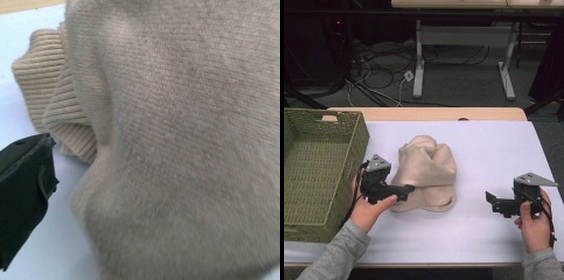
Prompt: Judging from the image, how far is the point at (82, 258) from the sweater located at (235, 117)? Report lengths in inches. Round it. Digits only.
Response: 5

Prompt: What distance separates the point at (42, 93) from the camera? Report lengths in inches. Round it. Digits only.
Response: 7

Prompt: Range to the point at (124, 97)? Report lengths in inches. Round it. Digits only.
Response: 3

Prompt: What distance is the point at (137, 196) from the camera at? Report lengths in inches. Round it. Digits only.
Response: 3

